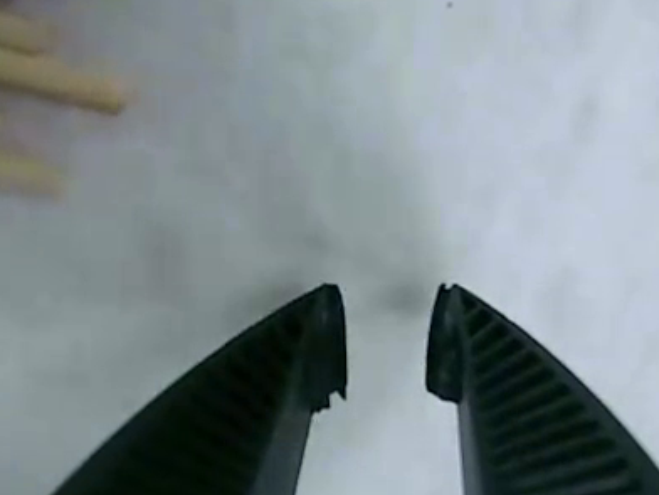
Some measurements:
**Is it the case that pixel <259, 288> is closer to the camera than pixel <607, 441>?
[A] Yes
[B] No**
[B]

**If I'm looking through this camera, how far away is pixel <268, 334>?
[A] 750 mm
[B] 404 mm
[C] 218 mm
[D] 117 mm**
[D]

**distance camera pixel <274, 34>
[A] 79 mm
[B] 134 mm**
[B]

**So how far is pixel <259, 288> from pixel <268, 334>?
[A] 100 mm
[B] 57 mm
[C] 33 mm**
[C]

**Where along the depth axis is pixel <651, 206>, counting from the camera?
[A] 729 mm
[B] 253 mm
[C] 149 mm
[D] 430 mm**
[C]

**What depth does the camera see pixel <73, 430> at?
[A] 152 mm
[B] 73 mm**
[A]

